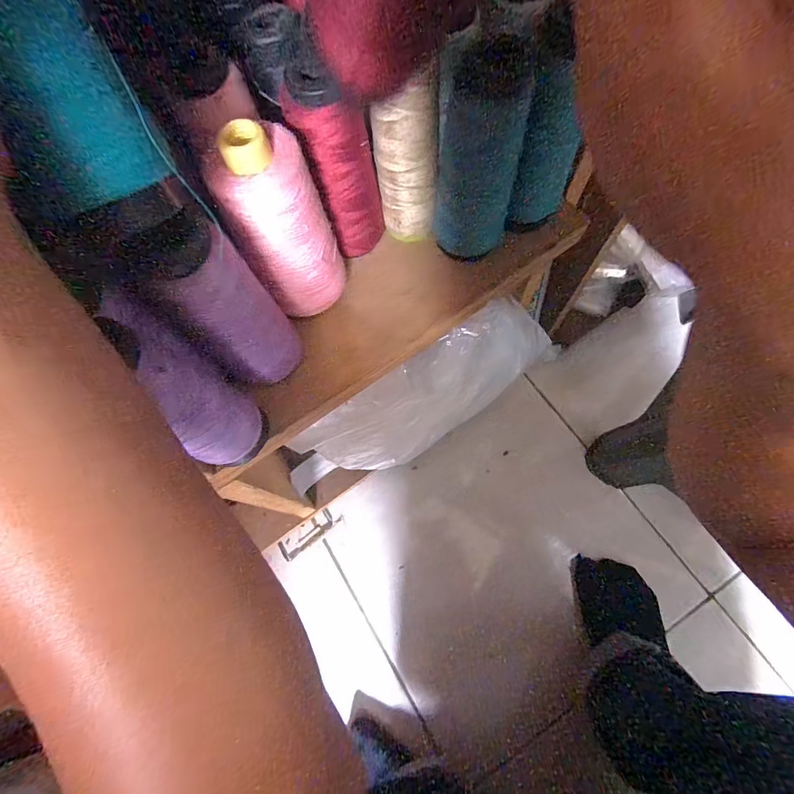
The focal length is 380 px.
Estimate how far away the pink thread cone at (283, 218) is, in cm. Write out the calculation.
Opposite edges: (235, 119), (311, 317)
Actual span ≈ 11.9 cm
Span in the image = √((311 - 235)² + (317 - 119)²) = 212 px
Depth = focal length · actual span / span in the image = 380 · 11.9 / 212 = 21.3 cm
